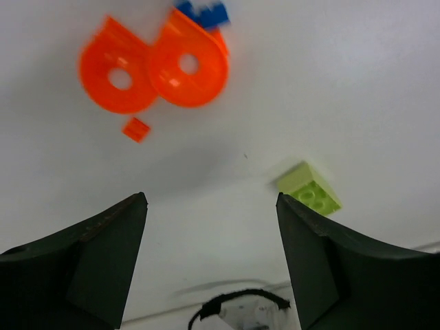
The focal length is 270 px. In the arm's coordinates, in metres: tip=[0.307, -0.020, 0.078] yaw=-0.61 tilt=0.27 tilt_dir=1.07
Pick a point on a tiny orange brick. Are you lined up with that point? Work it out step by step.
Tiny orange brick: at (136, 128)
Where the gripper would land: (215, 137)
Gap right in the picture ~ -0.059 m
Gap up in the picture ~ 0.009 m
Picture right, in the arm's axes = (cos(yaw), sin(yaw)) = (cos(-0.61), sin(-0.61)) = (0.820, -0.573)
Picture up, in the arm's axes = (-sin(yaw), cos(yaw)) = (0.573, 0.820)
Move = gap right * picture right + gap up * picture up = -0.059 * (0.820, -0.573) + 0.009 * (0.573, 0.820) = (-0.043, 0.041) m
Goal = tip + move = (0.307, -0.020) + (-0.043, 0.041) = (0.264, 0.021) m
Distance to move = sqrt((-0.043)**2 + 0.041**2) = 0.059 m
Lined up (within 0.02 m)? 0.059 >= 0.02, so no
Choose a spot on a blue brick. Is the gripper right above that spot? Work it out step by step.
Blue brick: at (202, 13)
Where the gripper would land: (215, 137)
Gap right in the picture ~ -0.005 m
Gap up in the picture ~ 0.084 m
Picture right, in the arm's axes = (cos(yaw), sin(yaw)) = (cos(-0.61), sin(-0.61)) = (0.820, -0.573)
Picture up, in the arm's axes = (-sin(yaw), cos(yaw)) = (0.573, 0.820)
Move = gap right * picture right + gap up * picture up = -0.005 * (0.820, -0.573) + 0.084 * (0.573, 0.820) = (0.044, 0.072) m
Goal = tip + move = (0.307, -0.020) + (0.044, 0.072) = (0.351, 0.052) m
Distance to move = sqrt(0.044**2 + 0.072**2) = 0.084 m
Lined up (within 0.02 m)? 0.084 >= 0.02, so no
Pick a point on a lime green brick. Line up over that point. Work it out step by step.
Lime green brick: at (310, 188)
Where the gripper would land: (215, 137)
Gap right in the picture ~ 0.075 m
Gap up in the picture ~ -0.037 m
Picture right, in the arm's axes = (cos(yaw), sin(yaw)) = (cos(-0.61), sin(-0.61)) = (0.820, -0.573)
Picture up, in the arm's axes = (-sin(yaw), cos(yaw)) = (0.573, 0.820)
Move = gap right * picture right + gap up * picture up = 0.075 * (0.820, -0.573) + (-0.037) * (0.573, 0.820) = (0.040, -0.073) m
Goal = tip + move = (0.307, -0.020) + (0.040, -0.073) = (0.347, -0.093) m
Distance to move = sqrt(0.040**2 + (-0.073)**2) = 0.083 m
Already lined up (within 0.02 m)? 0.083 >= 0.02, so no
